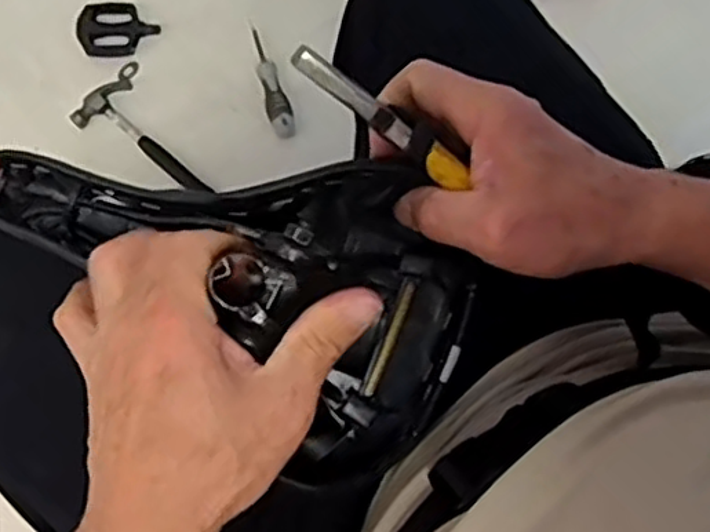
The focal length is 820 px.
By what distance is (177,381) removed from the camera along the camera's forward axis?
33.0 cm

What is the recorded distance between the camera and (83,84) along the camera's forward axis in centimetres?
113.4

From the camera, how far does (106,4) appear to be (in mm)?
1162

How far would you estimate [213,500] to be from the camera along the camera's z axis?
1.075ft

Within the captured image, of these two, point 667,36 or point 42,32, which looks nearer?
point 42,32

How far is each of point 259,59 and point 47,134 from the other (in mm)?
315

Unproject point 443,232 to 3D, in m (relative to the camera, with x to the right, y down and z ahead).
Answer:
(0.040, -0.016, 0.380)

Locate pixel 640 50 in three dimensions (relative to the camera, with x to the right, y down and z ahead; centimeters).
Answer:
(48.1, -36.4, 141.0)

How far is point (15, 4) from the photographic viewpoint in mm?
1158

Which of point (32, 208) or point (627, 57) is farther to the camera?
point (627, 57)

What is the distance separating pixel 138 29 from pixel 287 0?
0.219 meters

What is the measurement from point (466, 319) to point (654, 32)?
1146 millimetres

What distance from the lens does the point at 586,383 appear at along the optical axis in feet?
1.299

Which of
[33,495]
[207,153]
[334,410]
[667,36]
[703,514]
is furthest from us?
[667,36]

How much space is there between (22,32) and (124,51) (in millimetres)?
148

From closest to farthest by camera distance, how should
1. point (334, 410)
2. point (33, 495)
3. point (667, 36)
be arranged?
point (334, 410) < point (33, 495) < point (667, 36)

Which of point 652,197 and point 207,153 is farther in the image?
point 207,153

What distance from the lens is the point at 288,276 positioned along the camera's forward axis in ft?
1.145

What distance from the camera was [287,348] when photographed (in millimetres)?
346

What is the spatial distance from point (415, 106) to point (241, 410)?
0.534ft

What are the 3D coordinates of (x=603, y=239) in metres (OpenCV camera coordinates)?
(0.109, -0.012, 0.366)

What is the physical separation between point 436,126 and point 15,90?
36.89 inches

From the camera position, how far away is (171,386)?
0.330 m
